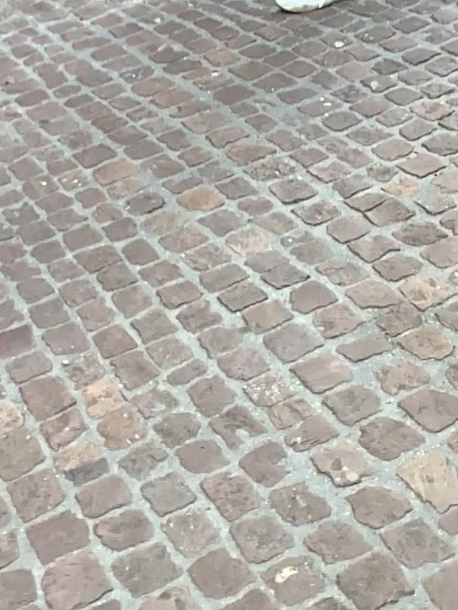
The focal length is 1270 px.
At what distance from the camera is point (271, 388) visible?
2.27m

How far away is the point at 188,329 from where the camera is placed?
7.99 ft

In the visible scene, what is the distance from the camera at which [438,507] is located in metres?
1.99

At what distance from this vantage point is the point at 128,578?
195 cm

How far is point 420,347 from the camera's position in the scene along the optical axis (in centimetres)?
231

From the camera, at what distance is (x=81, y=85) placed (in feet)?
11.1

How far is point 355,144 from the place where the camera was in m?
2.95

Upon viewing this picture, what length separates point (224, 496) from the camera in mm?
2070

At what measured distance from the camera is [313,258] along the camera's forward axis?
2.59 metres
